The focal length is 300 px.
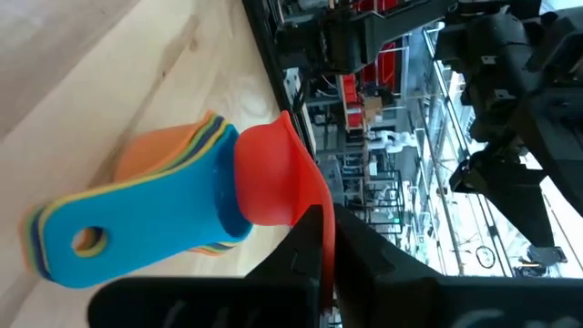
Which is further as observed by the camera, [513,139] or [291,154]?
[513,139]

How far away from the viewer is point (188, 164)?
0.437 ft

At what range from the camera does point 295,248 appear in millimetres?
70

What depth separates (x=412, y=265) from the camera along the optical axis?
6.3cm

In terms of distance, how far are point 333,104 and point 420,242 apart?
2.285 metres

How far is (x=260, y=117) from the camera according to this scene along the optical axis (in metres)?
0.414

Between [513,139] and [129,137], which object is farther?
[513,139]

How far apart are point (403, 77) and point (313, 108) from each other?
155.6 centimetres

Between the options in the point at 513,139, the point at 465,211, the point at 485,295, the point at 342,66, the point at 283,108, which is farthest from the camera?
the point at 465,211

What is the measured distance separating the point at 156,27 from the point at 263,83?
0.768ft

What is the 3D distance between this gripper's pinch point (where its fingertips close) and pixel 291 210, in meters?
0.028

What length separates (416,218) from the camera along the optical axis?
4.207 meters

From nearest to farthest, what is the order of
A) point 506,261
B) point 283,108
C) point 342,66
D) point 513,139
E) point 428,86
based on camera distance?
point 513,139 → point 342,66 → point 283,108 → point 506,261 → point 428,86

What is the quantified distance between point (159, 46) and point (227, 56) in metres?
0.117

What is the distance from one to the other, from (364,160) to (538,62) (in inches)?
141.52

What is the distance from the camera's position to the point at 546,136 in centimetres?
17.6

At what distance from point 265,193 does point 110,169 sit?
0.323 feet

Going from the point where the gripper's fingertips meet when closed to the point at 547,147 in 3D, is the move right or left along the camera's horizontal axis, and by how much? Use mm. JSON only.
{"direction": "right", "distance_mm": 140}

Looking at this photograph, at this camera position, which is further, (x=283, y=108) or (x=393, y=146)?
(x=393, y=146)

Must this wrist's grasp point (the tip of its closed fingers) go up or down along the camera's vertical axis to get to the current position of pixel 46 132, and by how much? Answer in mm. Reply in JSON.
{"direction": "up", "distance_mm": 34}

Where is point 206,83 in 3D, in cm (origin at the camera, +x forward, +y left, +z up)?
(28.0, 8.2, 7.8)

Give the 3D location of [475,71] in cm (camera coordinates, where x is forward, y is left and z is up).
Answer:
(24.6, -15.3, 7.9)

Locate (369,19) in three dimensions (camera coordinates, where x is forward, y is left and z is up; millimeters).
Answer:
(388, -101, 193)

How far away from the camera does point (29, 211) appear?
0.127 m

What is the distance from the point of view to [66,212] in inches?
3.63

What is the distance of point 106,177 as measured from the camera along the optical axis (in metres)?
0.166

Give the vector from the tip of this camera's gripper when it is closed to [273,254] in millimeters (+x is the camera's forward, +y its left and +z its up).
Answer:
(-41, 15, -2)
